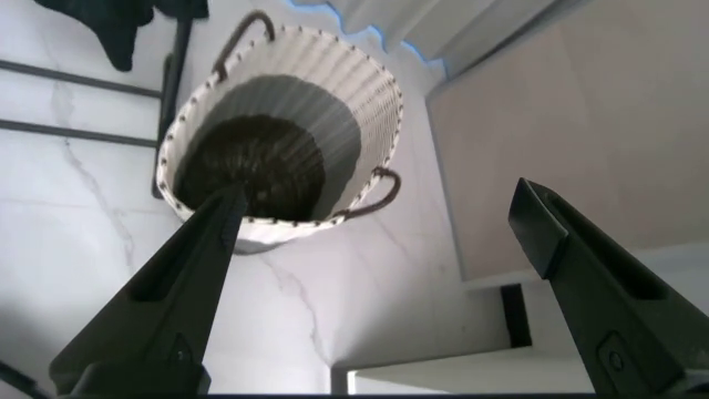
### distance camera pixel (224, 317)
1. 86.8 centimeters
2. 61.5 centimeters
1

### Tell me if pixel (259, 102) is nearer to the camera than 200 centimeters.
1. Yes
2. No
1

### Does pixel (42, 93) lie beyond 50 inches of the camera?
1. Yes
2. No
2

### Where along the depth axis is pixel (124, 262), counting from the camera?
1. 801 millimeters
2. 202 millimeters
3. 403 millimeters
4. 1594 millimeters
1

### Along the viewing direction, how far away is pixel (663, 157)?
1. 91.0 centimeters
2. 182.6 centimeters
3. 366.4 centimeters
1

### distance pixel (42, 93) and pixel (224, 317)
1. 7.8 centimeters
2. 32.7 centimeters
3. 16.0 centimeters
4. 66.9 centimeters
4

